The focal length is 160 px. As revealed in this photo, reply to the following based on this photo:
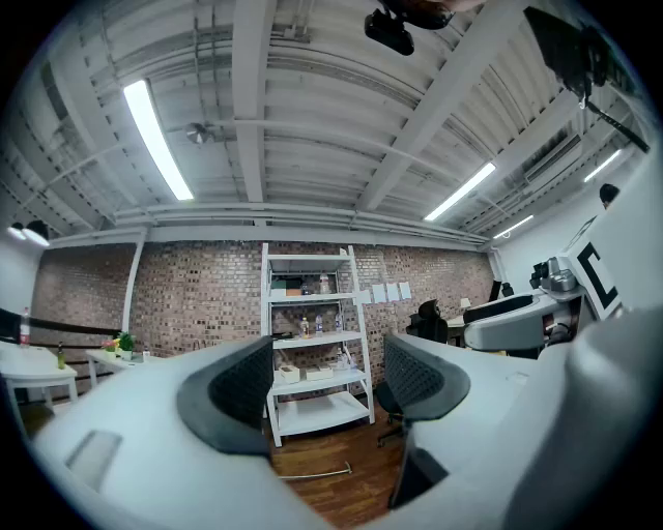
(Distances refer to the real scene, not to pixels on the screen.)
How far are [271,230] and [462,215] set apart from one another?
166.31 inches

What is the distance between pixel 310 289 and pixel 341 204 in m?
1.483

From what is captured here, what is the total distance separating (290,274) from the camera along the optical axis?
2104mm

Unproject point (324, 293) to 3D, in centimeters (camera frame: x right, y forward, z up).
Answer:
(-7.9, 176.4, -35.8)

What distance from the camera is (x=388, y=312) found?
2354 millimetres

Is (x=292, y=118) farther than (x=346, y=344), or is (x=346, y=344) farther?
(x=346, y=344)

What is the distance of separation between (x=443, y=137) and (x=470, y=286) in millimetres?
3708

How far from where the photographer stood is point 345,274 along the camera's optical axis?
237.9 cm

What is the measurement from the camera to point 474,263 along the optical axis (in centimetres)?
376.3

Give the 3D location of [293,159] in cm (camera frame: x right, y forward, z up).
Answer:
(-45.5, 165.2, 122.9)

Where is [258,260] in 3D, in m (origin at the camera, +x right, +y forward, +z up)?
(-1.017, 2.057, 0.027)

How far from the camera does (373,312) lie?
2279mm

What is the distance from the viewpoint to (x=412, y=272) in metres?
2.804

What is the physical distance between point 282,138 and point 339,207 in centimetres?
144.8

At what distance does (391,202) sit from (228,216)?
2587 millimetres

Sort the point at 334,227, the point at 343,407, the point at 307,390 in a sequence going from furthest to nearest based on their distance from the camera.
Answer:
the point at 334,227 > the point at 343,407 > the point at 307,390

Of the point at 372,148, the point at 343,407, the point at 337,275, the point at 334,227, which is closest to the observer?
the point at 343,407

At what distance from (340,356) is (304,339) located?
581 millimetres

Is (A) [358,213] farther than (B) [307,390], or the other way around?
(A) [358,213]

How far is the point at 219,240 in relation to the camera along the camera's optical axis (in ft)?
6.461

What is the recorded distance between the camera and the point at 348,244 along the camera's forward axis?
8.626 ft

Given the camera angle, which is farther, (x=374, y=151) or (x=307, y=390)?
(x=374, y=151)

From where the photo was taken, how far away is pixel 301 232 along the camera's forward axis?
95.01 inches
